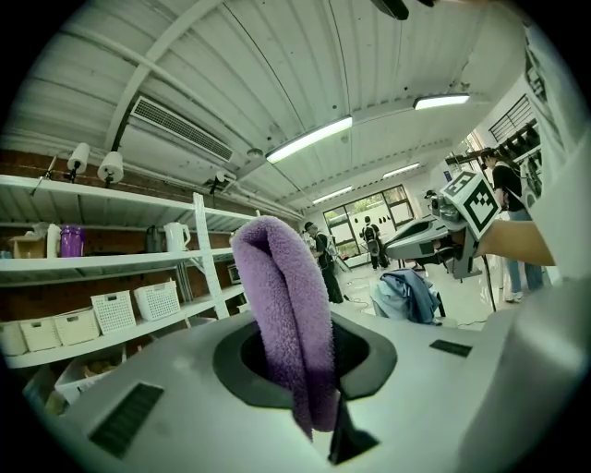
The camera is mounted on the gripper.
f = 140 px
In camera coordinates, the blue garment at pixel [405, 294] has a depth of 76.7 cm.
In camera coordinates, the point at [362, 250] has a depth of 512.3 cm.
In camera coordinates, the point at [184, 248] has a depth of 96.1 cm.
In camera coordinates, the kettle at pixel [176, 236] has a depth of 91.8 cm.
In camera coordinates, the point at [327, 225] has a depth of 519.8 cm.
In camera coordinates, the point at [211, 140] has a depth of 127.8 cm.
